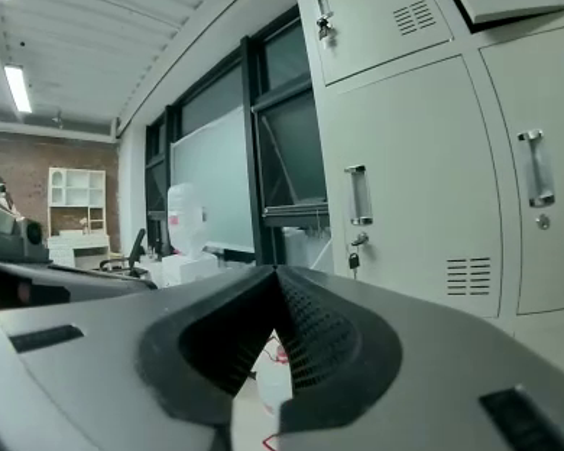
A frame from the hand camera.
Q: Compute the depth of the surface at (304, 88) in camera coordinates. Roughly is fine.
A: About 46 in.
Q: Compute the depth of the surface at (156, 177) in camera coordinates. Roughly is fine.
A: About 119 in.
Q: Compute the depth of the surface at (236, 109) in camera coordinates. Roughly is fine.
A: About 68 in.
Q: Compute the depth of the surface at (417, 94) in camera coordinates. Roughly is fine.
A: About 11 in.
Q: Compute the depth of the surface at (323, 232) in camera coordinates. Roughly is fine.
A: About 65 in.
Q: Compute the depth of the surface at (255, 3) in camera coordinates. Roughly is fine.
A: About 41 in.
